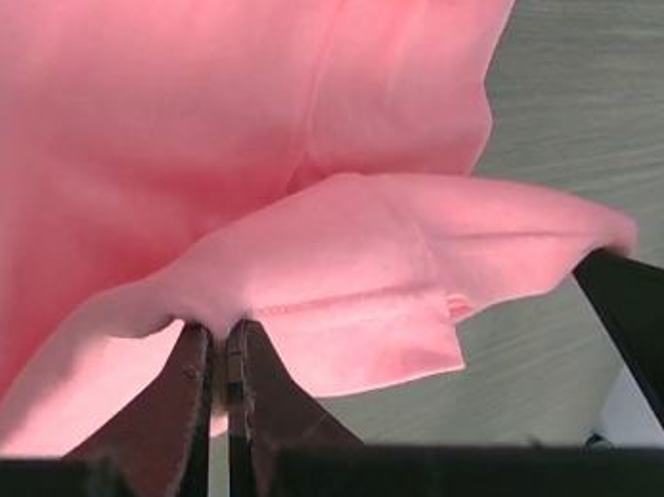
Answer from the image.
How far from the camera would you say the spot at pixel column 368, row 222 is? A rough figure will do. Say it as you would aloud. Nineteen centimetres.
Let me know the depth of the spot at pixel column 624, row 425. A rough figure will do. Say it as you would aloud. Seventy-four centimetres.
Tell me the distance between the camera and the spot at pixel column 75, row 253. A rough figure will do. Say it as you would aloud. Twenty-two centimetres.
what depth is the spot at pixel column 232, row 8 at
A rough figure will do. Say it as you would aloud. Twenty-two centimetres.
